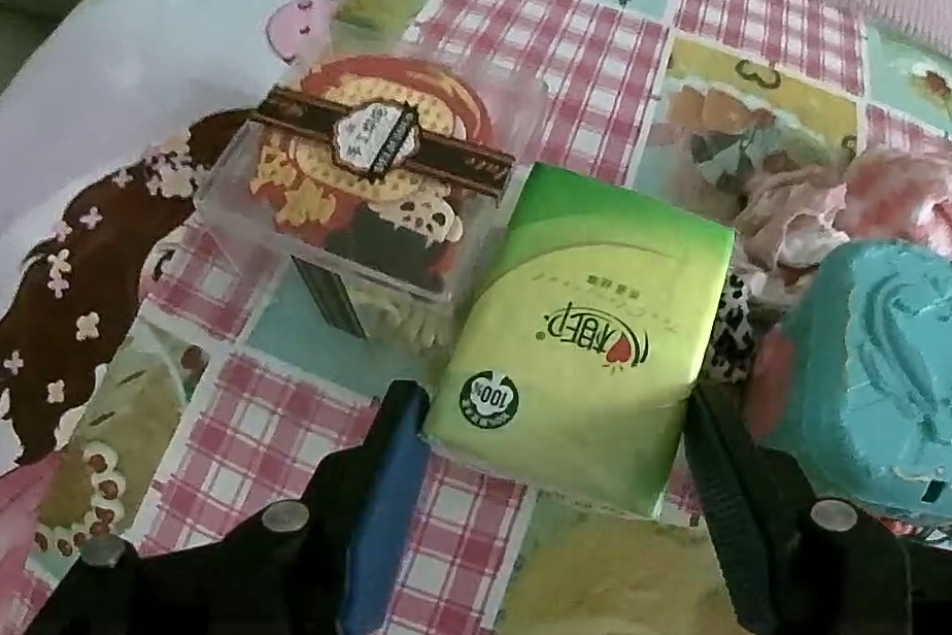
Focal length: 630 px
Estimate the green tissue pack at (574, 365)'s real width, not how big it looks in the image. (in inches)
about 1.8 in
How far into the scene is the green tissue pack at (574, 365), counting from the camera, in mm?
about 115 mm
